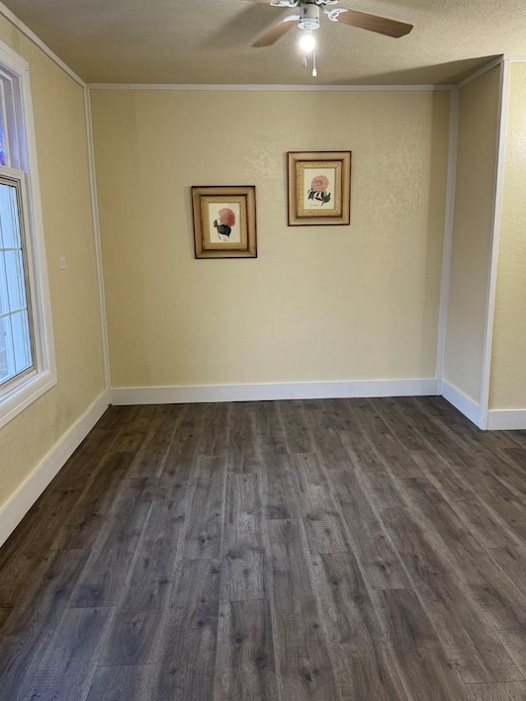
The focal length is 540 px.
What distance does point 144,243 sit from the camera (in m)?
4.38

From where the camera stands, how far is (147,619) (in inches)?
80.0

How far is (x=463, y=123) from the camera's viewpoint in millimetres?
4142

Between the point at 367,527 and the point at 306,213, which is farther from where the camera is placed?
the point at 306,213

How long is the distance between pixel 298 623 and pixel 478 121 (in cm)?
354

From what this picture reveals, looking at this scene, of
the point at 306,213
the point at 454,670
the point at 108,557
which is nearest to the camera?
the point at 454,670

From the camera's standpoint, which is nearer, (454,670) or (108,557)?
(454,670)

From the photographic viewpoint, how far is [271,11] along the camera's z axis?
2.74 meters

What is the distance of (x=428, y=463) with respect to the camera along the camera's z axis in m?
3.37

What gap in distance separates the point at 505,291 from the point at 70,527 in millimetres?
3103

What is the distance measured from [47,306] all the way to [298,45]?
7.02ft

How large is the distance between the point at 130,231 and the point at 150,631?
316cm

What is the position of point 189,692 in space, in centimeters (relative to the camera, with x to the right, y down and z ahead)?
(-23, 108, 171)

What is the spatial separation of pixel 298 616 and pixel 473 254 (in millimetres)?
2963

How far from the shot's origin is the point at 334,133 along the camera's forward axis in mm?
4275

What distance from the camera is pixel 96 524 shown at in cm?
273

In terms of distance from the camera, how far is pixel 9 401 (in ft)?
8.74

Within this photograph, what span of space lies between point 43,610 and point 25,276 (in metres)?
1.75

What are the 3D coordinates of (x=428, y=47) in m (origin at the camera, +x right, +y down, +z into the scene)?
(1.02, -1.85, 3.31)

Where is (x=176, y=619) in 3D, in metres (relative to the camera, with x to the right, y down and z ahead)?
(-0.32, 1.01, 2.03)

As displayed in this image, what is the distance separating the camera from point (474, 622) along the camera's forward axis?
1.98 m

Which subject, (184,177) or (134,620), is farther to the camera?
(184,177)

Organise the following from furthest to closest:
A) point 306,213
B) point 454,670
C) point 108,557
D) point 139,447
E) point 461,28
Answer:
point 306,213
point 139,447
point 461,28
point 108,557
point 454,670
